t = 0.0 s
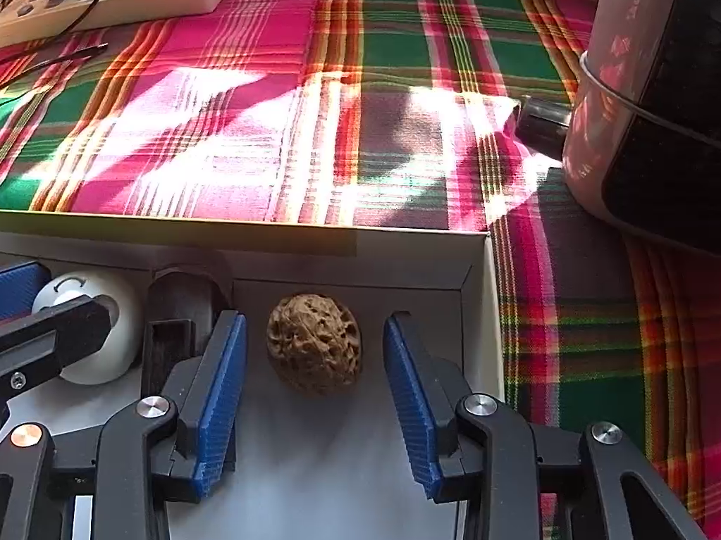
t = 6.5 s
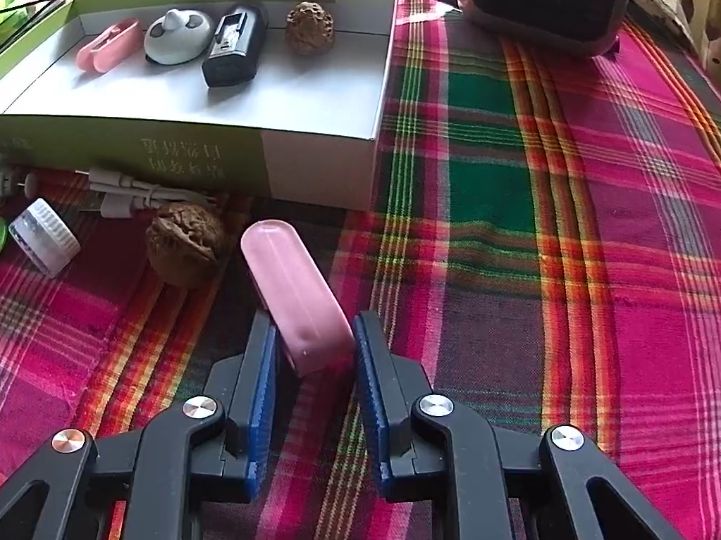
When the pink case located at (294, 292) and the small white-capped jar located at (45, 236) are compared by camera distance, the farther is the small white-capped jar.
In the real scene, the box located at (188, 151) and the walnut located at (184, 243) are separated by 40 millimeters, point to point.
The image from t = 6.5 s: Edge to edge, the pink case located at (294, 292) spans 18 millimeters.
